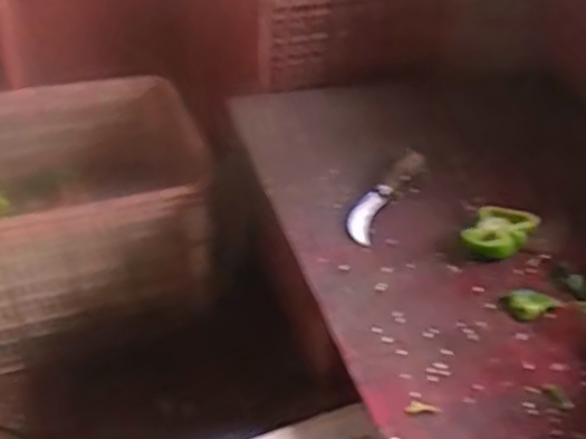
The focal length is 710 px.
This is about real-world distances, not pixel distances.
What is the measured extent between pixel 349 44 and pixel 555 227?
656 mm

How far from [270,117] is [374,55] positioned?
42.0cm

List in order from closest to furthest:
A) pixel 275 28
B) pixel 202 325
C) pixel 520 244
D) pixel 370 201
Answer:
pixel 520 244, pixel 370 201, pixel 202 325, pixel 275 28

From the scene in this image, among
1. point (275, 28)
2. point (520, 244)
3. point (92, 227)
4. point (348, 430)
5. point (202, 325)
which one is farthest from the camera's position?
point (275, 28)

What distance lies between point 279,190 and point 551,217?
14.05 inches

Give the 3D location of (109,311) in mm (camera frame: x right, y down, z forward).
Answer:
(-290, 145, 1140)

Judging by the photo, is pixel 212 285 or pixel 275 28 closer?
pixel 212 285

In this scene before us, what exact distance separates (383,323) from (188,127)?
887 millimetres

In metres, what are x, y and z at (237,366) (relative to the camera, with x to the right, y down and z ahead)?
(-0.090, 0.239, 1.153)

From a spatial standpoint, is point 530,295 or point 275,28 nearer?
point 530,295

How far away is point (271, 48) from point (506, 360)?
0.834 m

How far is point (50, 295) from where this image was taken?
1106 mm

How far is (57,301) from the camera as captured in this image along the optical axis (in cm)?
111.7

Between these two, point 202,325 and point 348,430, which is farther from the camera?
point 202,325

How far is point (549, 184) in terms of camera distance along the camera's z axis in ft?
3.202

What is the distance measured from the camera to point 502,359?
0.690 metres

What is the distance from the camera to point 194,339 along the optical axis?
115.8cm

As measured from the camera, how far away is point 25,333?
1.142 metres

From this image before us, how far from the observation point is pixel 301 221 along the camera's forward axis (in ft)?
2.743

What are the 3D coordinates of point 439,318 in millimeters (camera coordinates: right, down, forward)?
(153, 104, 730)

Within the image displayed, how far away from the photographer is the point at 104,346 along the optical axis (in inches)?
44.55

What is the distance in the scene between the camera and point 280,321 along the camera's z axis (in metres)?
1.176

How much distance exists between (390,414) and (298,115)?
0.574m
